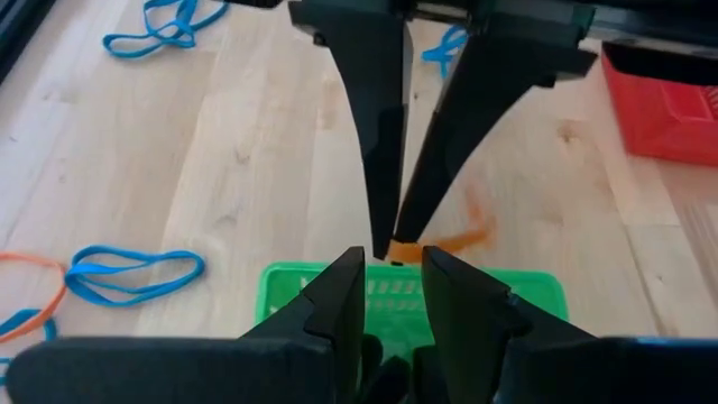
how far do the fingers have to go forward to get to the red basket @ <666, 110>
A. 12.1 inches
B. 22.1 inches
C. 6.7 inches
D. 40.2 inches
Answer: C
Going 6 inches along the direction the fingers point: short of the short orange stretch @ <36, 321> still?
A. Yes
B. No
Answer: B
Which way should you move, and how far in each direction, so you point directly at the green basket @ <397, 321>?
A. right 0.4 inches; down 3.4 inches
B. right 0.4 inches; up 3.4 inches
Answer: A
Does the red basket @ <666, 110> appear on the left or right relative to the tool tip?
A. right
B. left
Answer: A
Find the gripper-frame vertical offset from the pointing axis to the red basket @ <666, 110>.
A. up 1.2 inches
B. down 1.2 inches
Answer: A
distance left right from fingers to the short orange stretch @ <36, 321>?
A. left 7.7 inches
B. right 7.7 inches
Answer: A
find the forward offset of the green basket @ <397, 321> from the fingertips along the approach axis
A. 3.5 inches
B. 6.0 inches
Answer: A
